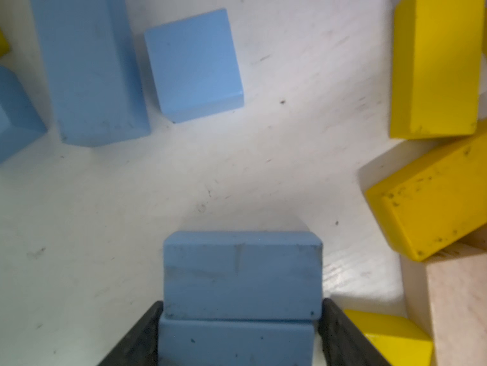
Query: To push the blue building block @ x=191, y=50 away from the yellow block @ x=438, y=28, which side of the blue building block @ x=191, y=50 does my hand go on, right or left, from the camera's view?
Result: right
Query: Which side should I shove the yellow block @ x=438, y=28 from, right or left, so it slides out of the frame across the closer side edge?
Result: left
